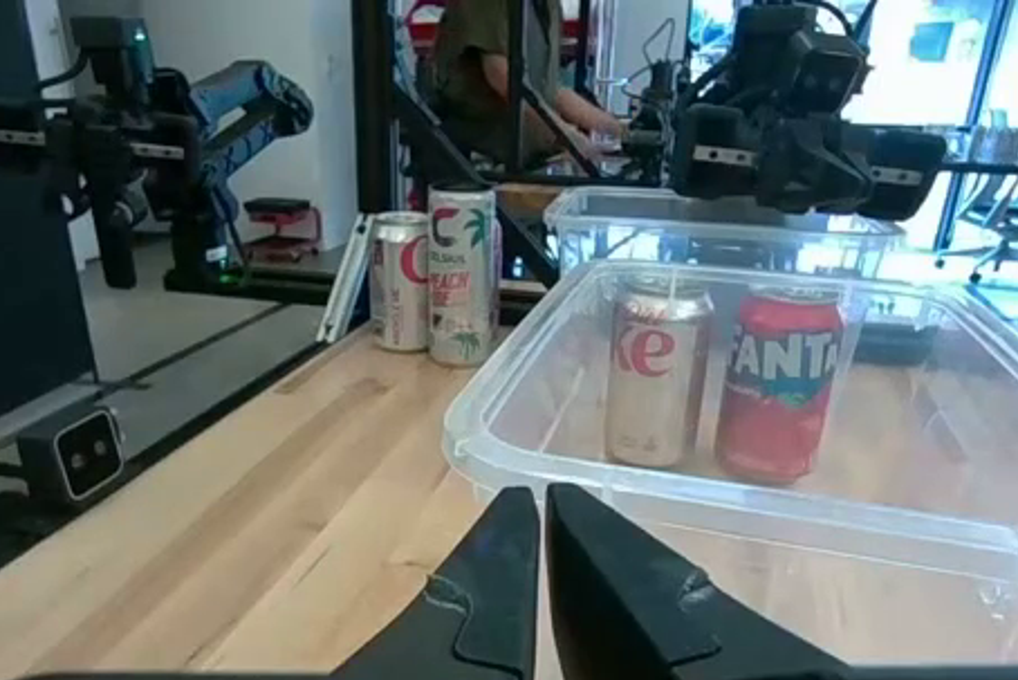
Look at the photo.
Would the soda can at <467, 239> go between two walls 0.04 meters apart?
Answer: no
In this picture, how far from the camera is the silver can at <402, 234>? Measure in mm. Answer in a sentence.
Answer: In this image, the depth of the silver can at <402, 234> is roughly 644 millimeters.
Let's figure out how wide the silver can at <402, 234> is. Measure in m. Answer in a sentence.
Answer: The true width of the silver can at <402, 234> is 0.054 meters.
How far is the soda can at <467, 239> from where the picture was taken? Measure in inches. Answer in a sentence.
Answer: From the lens, the soda can at <467, 239> is about 24.2 inches away.
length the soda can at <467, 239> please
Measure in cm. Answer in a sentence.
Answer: The real-world length of the soda can at <467, 239> comes to approximately 15.5 centimeters.
